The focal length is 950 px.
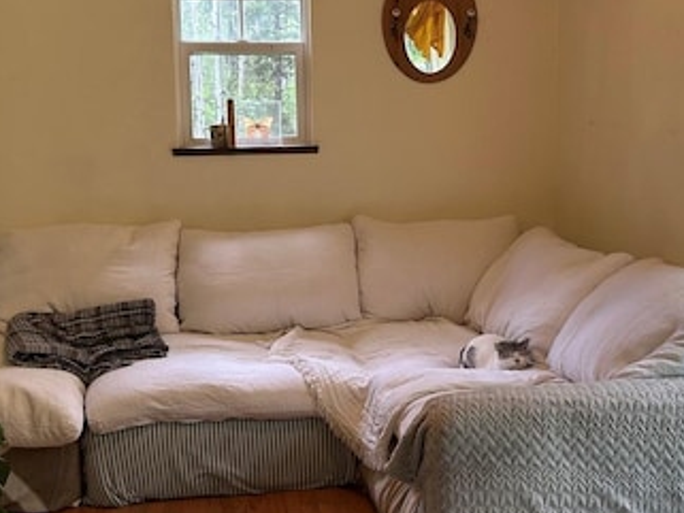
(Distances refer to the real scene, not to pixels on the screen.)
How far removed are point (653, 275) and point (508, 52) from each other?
1736 millimetres

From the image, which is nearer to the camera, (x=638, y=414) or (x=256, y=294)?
(x=638, y=414)

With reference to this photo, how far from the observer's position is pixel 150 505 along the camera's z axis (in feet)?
10.7

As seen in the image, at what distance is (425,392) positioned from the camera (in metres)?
2.75

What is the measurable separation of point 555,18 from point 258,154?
150 centimetres

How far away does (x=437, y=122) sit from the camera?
4286 millimetres

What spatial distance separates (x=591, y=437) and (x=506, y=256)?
1569 mm

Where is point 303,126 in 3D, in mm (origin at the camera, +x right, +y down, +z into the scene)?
(-170, -584, 4233)

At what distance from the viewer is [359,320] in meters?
3.99

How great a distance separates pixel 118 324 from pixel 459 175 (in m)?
1.67

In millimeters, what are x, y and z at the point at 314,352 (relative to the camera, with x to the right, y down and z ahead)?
(-100, 354, 3571)

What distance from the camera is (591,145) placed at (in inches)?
157

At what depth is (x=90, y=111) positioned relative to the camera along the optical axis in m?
4.05

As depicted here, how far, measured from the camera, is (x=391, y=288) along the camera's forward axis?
4.01 meters

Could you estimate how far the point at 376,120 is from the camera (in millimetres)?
4234

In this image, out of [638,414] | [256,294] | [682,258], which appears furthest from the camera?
[256,294]

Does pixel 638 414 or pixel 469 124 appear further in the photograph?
pixel 469 124

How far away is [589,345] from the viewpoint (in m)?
2.84

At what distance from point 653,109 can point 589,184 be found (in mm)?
693

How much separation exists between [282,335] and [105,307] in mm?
697

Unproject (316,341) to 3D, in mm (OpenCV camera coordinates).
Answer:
(-97, 329, 3734)

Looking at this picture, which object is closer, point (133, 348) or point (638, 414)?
point (638, 414)

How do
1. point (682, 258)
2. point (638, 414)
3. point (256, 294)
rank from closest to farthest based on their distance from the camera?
point (638, 414) → point (682, 258) → point (256, 294)
